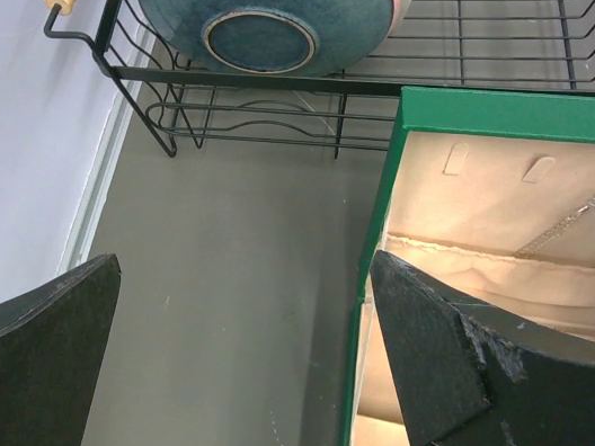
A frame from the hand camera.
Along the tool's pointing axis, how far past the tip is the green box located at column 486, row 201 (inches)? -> 3.5 inches
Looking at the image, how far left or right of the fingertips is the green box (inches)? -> 5.6 inches to the right
